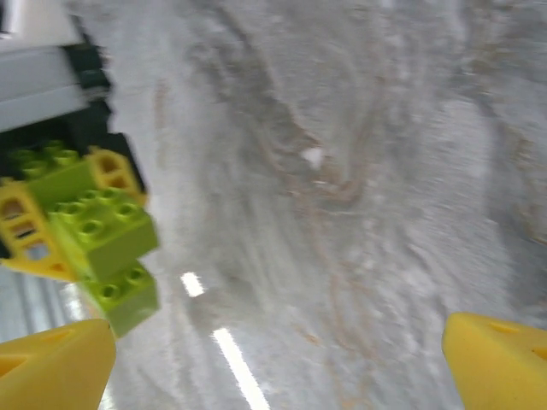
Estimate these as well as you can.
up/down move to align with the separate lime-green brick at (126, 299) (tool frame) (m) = 0.052 down
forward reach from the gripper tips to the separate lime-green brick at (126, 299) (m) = 0.073
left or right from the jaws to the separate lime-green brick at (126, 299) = left
